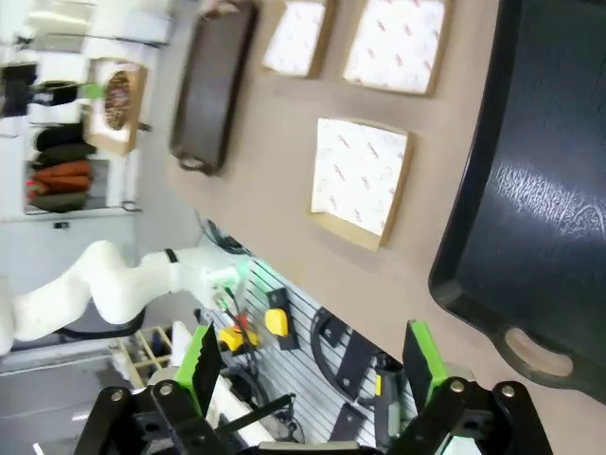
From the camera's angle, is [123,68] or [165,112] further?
[165,112]

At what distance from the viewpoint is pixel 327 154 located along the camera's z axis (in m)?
0.446

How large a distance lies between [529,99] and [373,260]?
27.0 centimetres

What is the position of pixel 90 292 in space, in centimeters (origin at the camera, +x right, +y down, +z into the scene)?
(-49.1, 13.0, 67.7)

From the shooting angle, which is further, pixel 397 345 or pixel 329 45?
pixel 329 45

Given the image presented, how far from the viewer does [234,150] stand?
656 millimetres

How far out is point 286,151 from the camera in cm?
54.3

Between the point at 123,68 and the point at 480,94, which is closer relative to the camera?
the point at 480,94

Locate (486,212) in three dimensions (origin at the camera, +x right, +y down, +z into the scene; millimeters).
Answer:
(186, -23, 317)

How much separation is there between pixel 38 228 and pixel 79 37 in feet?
7.275

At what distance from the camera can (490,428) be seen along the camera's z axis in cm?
8.3

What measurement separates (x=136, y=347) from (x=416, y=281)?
141.04 inches

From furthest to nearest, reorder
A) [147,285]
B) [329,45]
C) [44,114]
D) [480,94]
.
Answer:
[44,114] > [147,285] > [329,45] > [480,94]

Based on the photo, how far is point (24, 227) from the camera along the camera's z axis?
3.019m

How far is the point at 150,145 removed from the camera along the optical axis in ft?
11.519

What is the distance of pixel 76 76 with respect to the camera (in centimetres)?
288.9

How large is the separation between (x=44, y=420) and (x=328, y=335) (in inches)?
116.51

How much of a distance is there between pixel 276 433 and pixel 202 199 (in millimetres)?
637

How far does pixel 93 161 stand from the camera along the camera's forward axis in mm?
3402

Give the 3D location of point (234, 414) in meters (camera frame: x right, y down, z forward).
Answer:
(-0.202, 0.517, 0.889)

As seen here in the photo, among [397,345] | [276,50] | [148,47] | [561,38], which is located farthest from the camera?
[148,47]

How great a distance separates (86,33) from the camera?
9.050ft

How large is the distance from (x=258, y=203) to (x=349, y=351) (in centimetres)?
33.5
